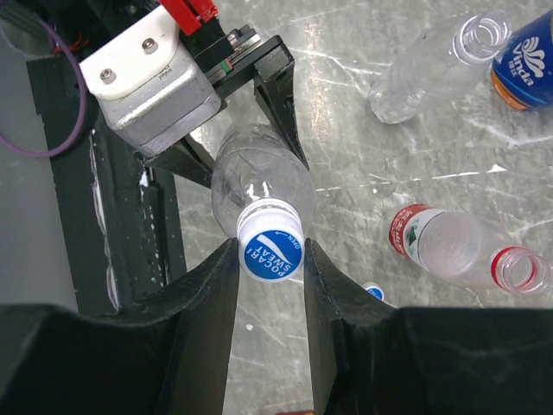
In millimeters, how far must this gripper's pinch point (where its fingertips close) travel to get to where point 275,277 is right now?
13

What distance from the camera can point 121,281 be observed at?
1.453ft

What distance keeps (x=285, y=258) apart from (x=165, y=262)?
1.146 ft

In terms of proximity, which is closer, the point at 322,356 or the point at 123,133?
the point at 322,356

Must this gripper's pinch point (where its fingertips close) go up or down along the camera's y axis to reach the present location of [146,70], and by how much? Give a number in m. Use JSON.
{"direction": "up", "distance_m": 0.070}

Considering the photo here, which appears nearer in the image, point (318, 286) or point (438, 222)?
point (318, 286)

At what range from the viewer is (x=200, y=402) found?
8.5 centimetres

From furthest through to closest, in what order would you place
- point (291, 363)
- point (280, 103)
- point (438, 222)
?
point (291, 363) → point (438, 222) → point (280, 103)

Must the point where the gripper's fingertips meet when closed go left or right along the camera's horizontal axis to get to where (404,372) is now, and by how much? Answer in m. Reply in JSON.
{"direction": "right", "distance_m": 0.017}

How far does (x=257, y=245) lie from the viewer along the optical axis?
137 millimetres

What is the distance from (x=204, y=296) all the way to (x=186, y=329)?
0.015 m

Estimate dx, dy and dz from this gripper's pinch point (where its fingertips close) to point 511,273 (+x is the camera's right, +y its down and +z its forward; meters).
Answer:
(0.159, 0.027, 0.077)

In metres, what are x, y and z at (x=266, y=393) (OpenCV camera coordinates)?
(-0.023, 0.257, 0.462)

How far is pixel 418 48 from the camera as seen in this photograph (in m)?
0.279

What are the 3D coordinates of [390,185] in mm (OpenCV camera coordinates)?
(139, -26, 438)

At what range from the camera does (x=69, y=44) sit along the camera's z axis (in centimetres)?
39.1

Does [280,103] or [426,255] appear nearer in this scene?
[280,103]

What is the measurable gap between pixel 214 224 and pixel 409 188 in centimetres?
25.6

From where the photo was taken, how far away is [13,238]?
1.433 ft

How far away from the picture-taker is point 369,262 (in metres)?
0.447

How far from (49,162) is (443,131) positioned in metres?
0.504

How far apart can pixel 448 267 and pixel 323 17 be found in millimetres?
328

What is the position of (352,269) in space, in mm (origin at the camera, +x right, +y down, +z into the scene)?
(91, 84, 448)

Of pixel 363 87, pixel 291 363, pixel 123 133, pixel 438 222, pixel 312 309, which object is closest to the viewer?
pixel 312 309

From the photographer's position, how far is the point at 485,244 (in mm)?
251

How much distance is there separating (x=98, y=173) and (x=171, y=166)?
278mm

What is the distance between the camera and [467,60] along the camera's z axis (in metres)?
0.240
